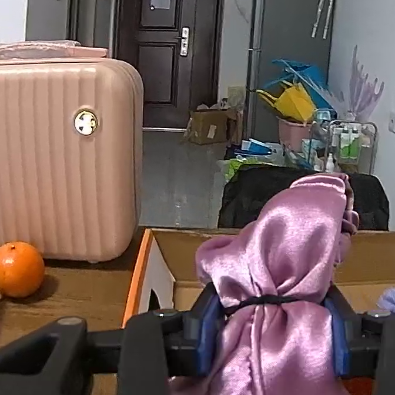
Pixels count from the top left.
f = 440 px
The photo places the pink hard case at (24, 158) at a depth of 46.1 cm.
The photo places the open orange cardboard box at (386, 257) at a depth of 46.9 cm.
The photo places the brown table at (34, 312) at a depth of 42.4 cm.
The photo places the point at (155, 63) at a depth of 456.0 cm.
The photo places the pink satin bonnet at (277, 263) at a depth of 13.4 cm.
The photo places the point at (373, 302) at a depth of 44.4 cm.
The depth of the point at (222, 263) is 13.7 cm.
